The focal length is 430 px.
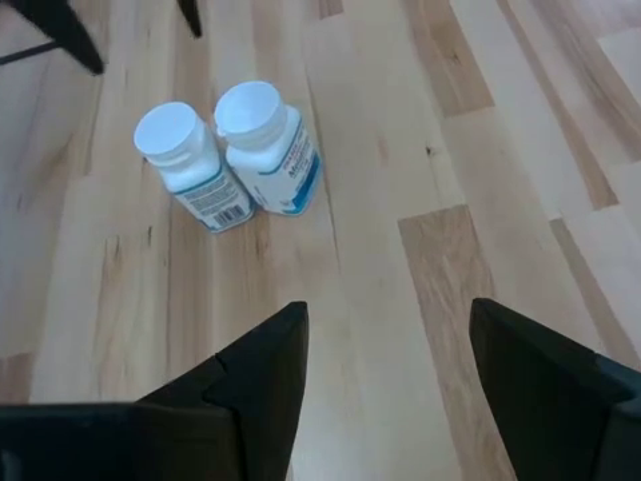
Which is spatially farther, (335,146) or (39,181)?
(39,181)

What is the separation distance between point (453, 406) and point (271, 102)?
193 millimetres

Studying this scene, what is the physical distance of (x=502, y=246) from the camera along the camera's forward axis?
25.7 centimetres

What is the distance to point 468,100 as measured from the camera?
12.33 inches

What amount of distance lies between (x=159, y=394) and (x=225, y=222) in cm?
24.9

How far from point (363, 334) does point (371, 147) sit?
13.8cm

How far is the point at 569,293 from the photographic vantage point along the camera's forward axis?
234mm

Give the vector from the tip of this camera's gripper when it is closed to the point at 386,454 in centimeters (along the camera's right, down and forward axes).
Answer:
(1.7, 9.2, 11.4)

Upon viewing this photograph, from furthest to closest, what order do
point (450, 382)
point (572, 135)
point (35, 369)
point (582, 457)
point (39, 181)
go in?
point (39, 181) > point (35, 369) > point (572, 135) > point (450, 382) > point (582, 457)

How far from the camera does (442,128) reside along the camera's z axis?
0.307m

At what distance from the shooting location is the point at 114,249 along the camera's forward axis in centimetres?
33.3

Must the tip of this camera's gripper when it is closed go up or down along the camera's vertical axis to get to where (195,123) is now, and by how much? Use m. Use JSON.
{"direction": "up", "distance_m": 0.087}

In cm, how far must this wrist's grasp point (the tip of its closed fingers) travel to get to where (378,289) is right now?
15.8

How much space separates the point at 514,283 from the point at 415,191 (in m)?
0.088

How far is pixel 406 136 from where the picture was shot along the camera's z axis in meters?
0.312

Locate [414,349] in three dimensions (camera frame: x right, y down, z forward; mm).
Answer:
(54, 62, 243)

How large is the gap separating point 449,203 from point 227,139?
14.4cm

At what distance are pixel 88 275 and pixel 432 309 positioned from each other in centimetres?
24.8

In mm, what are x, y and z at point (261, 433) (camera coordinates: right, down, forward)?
(-9, 31, 70)

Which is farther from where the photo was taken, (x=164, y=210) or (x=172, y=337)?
(x=164, y=210)

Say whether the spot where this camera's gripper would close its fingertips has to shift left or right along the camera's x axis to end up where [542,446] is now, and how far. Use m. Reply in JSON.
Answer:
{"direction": "right", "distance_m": 0.020}

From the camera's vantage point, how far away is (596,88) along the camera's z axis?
0.290 m

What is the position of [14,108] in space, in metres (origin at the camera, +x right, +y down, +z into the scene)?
(-0.303, -0.130, 0.448)

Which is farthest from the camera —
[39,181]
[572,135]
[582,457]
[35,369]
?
[39,181]

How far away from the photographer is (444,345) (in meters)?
0.240

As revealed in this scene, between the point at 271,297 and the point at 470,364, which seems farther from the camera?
the point at 271,297

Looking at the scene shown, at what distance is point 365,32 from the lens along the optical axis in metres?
0.374
